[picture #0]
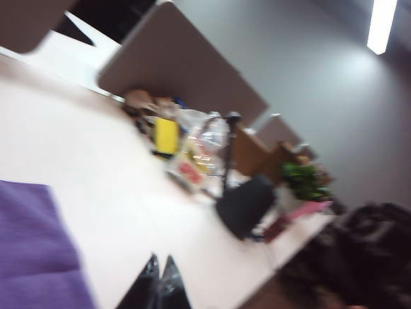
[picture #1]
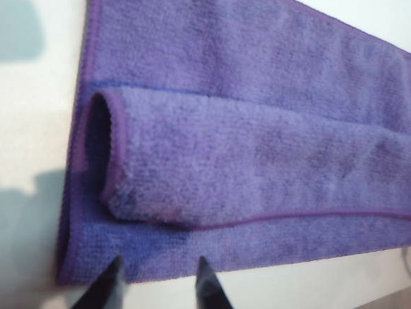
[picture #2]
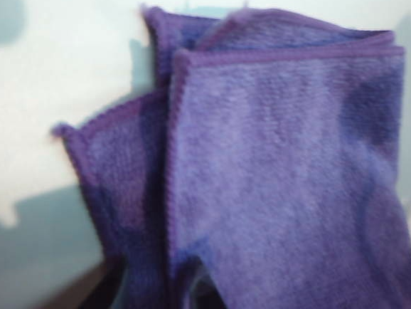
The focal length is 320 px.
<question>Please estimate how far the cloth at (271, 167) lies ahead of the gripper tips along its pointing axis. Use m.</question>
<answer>0.050</answer>
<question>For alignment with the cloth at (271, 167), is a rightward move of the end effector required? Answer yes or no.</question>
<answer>yes</answer>
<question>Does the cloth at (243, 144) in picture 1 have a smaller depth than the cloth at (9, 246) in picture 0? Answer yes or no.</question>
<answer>yes</answer>
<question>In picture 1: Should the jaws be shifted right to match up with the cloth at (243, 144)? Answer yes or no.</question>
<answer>yes</answer>
